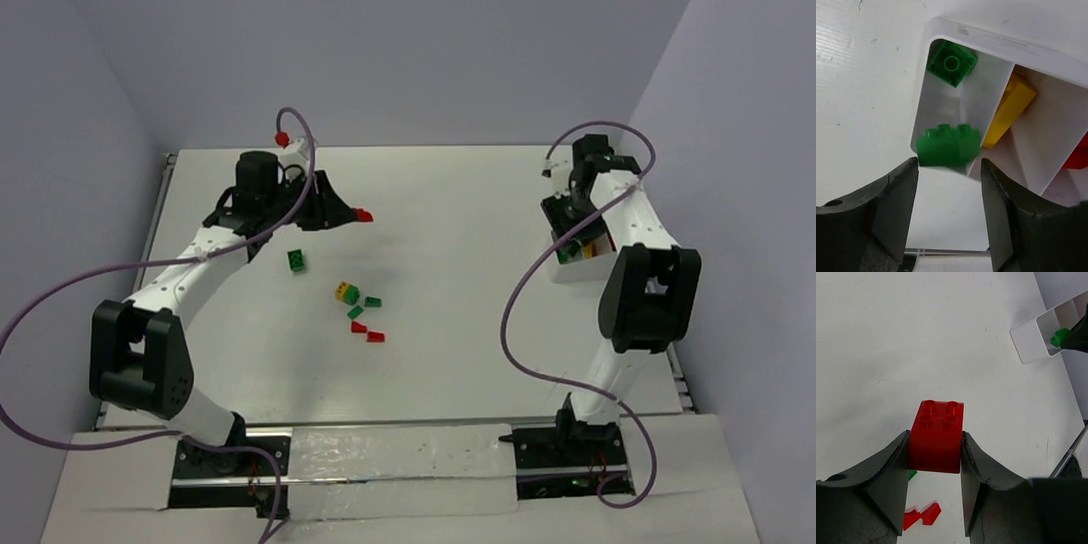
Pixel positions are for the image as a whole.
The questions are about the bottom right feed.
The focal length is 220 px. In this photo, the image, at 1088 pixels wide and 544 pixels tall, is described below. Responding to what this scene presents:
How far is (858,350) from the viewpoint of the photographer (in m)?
0.31

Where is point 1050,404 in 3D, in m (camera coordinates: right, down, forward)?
(0.267, -0.010, 0.610)

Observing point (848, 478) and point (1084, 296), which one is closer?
point (848, 478)

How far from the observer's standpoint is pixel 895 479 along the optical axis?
3.79 inches

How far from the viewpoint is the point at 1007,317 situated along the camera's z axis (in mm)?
533

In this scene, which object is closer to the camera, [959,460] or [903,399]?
[959,460]

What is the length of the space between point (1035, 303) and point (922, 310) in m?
0.39

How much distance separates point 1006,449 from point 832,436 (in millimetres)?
341

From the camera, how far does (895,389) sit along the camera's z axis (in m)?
0.34

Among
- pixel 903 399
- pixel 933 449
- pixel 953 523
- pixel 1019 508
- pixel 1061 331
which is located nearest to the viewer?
pixel 1019 508

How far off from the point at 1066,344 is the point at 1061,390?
228 millimetres

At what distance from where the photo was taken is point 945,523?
36.8 cm

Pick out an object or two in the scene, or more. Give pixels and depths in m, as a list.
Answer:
- red lego [936, 436]: 0.131 m

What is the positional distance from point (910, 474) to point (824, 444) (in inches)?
4.94

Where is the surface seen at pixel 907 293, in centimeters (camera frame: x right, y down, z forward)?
(-7.5, -19.2, 37.0)

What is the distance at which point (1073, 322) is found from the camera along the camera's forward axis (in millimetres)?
516

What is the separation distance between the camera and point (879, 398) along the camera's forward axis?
1.055 ft

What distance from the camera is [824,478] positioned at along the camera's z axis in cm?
26.8
